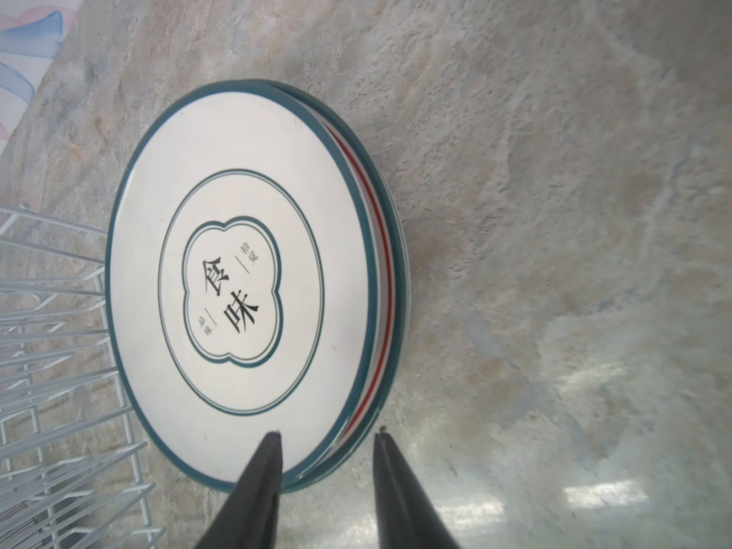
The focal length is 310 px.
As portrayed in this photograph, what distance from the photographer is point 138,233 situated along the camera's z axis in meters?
0.173

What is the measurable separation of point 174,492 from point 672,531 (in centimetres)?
27.8

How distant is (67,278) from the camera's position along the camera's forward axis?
26.3 centimetres

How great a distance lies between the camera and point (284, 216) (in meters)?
0.135

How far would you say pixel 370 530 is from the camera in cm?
16.1

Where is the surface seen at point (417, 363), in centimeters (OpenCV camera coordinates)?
(2.3, 4.0, 15.2)

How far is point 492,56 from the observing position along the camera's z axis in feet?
0.457

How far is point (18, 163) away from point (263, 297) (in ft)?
1.319

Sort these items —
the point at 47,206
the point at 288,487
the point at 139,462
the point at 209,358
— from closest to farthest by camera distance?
the point at 288,487, the point at 209,358, the point at 139,462, the point at 47,206

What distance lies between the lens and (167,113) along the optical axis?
0.152 meters

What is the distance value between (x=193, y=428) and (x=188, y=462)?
0.64 inches

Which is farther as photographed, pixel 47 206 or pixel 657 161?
pixel 47 206

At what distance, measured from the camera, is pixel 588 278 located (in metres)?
0.129

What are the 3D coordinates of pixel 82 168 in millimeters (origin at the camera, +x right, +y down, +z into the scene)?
(-265, -93, 255)

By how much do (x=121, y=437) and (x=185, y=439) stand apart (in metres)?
0.145

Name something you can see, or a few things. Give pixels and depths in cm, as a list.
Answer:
- plates (239, 276): 15.1 cm

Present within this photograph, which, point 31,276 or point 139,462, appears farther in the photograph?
point 31,276

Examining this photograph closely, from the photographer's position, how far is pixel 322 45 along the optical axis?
167 millimetres
